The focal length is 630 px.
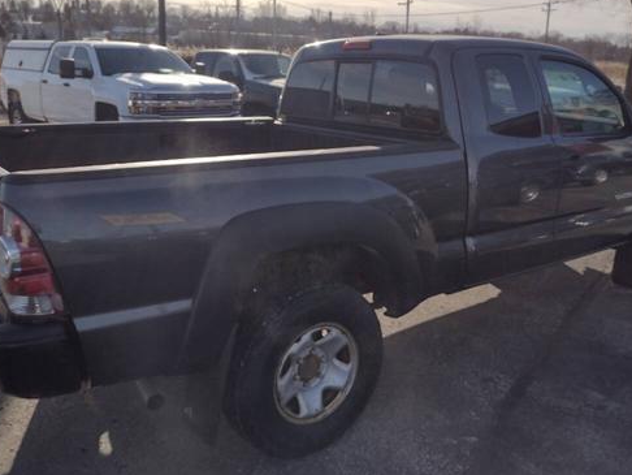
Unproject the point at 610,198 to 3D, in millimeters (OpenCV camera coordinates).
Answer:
(2001, -267, 4282)

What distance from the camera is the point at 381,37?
386 cm

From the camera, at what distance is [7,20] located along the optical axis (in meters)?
66.9

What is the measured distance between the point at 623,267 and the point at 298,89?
295 centimetres

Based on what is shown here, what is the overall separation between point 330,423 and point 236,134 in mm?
2226

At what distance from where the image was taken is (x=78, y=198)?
2209 mm

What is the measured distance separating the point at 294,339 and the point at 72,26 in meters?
44.0

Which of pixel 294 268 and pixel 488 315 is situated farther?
pixel 488 315

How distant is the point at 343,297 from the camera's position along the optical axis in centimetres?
292

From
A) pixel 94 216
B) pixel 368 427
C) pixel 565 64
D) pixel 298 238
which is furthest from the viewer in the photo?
pixel 565 64

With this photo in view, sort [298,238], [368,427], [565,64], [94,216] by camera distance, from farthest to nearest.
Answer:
1. [565,64]
2. [368,427]
3. [298,238]
4. [94,216]

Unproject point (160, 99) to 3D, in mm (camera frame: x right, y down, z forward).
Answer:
(-2356, -2091, 9461)

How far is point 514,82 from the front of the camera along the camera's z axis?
3.72 meters

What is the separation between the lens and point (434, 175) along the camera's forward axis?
127 inches

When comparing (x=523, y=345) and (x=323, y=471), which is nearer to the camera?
(x=323, y=471)

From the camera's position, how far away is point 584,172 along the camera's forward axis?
13.2 ft

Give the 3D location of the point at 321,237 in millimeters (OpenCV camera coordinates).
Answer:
(26, -1, 2768)

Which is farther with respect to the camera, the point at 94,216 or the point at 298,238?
the point at 298,238

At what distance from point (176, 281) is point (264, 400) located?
0.71 m

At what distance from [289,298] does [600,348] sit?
8.14ft

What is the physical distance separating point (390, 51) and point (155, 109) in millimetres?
6508

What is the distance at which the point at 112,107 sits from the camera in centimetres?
993

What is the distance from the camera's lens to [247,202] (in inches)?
100
